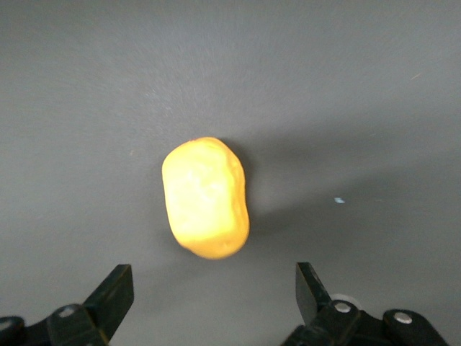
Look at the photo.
**Question:** fingertips—the small yellow-tan oval potato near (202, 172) distance? [cm]
**Answer:** The small yellow-tan oval potato lies roughly 7.1 centimetres from the fingertips.

